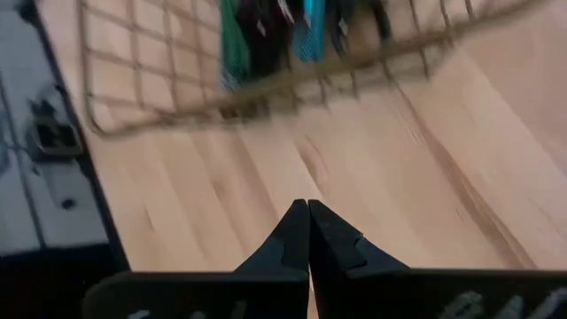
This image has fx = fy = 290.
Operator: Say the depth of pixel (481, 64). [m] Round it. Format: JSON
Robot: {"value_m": 0.19}
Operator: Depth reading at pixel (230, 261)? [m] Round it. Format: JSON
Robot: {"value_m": 0.27}
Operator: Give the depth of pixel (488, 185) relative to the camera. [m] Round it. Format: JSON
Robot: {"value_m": 0.19}
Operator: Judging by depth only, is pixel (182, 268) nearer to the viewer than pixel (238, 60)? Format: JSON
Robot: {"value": false}
